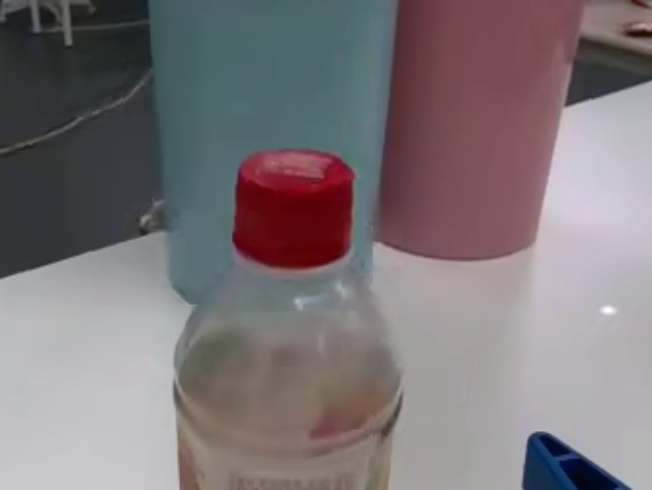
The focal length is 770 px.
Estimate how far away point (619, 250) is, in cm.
58.7
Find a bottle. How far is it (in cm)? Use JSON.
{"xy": [285, 477], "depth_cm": 20.5}
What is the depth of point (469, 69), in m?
0.509
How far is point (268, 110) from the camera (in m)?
0.439
